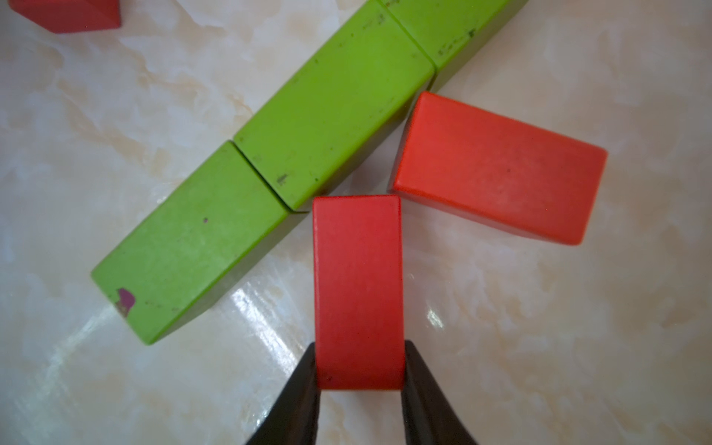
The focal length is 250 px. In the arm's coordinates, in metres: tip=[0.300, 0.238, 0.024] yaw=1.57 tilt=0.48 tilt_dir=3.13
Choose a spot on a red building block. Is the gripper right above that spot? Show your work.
Red building block: pixel (60, 16)
Spot straight below the gripper: (358, 357)
Error right in the picture ≈ -0.123 m
Error up in the picture ≈ 0.126 m
Picture right, in the arm's axes = (cos(yaw), sin(yaw)) = (cos(1.57), sin(1.57)) = (0.001, 1.000)
Picture up, in the arm's axes = (-sin(yaw), cos(yaw)) = (-1.000, 0.001)
Move = error right × picture right + error up × picture up = -0.123 × (0.001, 1.000) + 0.126 × (-1.000, 0.001) = (-0.126, -0.123) m
New position = tip + move = (0.300, 0.238) + (-0.126, -0.123) = (0.174, 0.115) m
Length of the move = √((-0.126)² + (-0.123)²) = 0.176 m
Lined up (within 0.02 m)? 0.176 ≥ 0.02, so no
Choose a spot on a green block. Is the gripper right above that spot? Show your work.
Green block: pixel (342, 104)
Spot straight below the gripper: (358, 357)
Error right in the picture ≈ -0.006 m
Error up in the picture ≈ 0.082 m
Picture right, in the arm's axes = (cos(yaw), sin(yaw)) = (cos(1.57), sin(1.57)) = (0.001, 1.000)
Picture up, in the arm's axes = (-sin(yaw), cos(yaw)) = (-1.000, 0.001)
Move = error right × picture right + error up × picture up = -0.006 × (0.001, 1.000) + 0.082 × (-1.000, 0.001) = (-0.082, -0.006) m
New position = tip + move = (0.300, 0.238) + (-0.082, -0.006) = (0.218, 0.232) m
Length of the move = √((-0.082)² + (-0.006)²) = 0.082 m
Lined up (within 0.02 m)? 0.082 ≥ 0.02, so no
